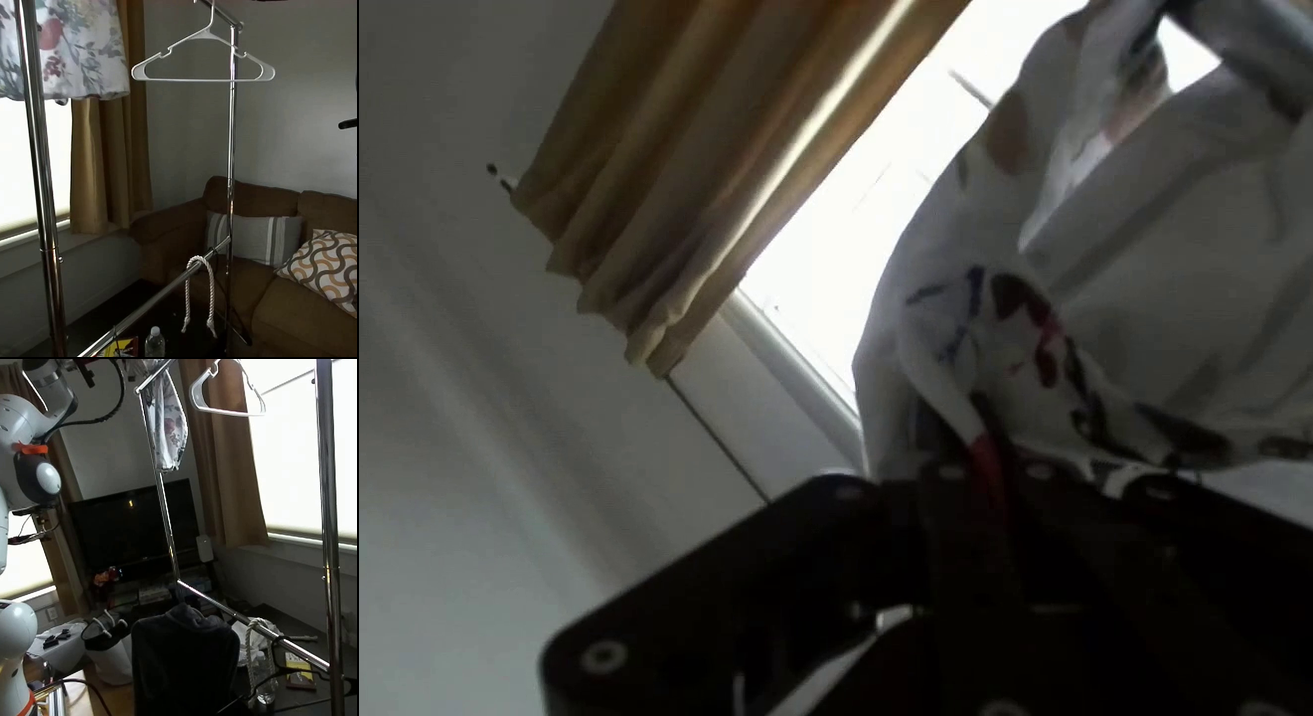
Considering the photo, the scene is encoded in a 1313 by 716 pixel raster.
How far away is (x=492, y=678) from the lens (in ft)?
2.918

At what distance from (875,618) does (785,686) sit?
0.074 feet

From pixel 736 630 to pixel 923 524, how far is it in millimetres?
31

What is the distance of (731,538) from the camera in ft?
0.354

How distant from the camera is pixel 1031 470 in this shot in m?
0.129

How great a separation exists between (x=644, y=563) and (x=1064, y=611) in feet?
3.694

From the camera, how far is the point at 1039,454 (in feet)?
0.450

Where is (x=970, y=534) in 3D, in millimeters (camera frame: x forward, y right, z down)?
(102, 19, 25)

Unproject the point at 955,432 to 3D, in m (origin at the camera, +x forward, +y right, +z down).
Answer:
(0.145, 0.024, 0.015)

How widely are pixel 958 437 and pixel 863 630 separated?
1.64 inches

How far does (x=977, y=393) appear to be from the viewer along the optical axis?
156 mm

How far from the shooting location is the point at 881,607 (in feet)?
0.415

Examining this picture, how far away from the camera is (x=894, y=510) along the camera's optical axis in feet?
0.409

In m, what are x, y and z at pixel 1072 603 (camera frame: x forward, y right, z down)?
(0.103, 0.033, 0.034)

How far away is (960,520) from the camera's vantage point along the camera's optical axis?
107 mm

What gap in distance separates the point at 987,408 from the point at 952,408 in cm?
1.3

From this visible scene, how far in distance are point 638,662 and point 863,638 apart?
0.157ft

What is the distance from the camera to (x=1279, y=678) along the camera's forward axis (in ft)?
0.248
